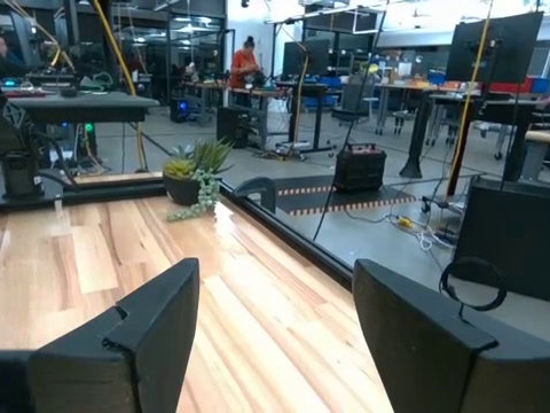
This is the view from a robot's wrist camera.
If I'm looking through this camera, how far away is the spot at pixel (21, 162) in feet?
1.9
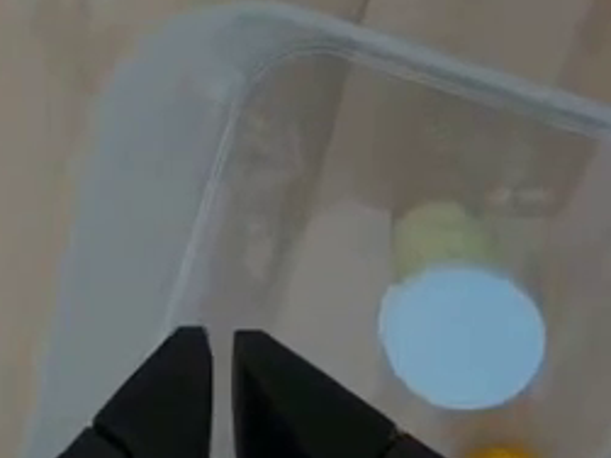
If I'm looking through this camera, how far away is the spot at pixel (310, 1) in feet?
0.6
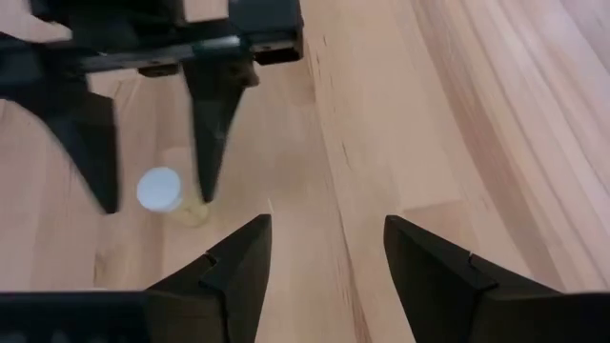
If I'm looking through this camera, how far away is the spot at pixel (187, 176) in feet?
0.8
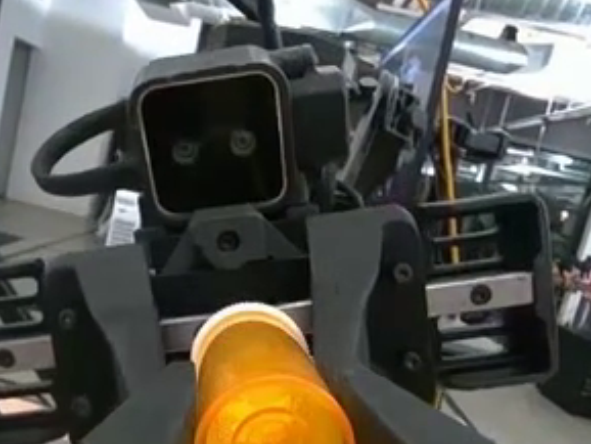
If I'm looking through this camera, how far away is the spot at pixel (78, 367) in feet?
0.6
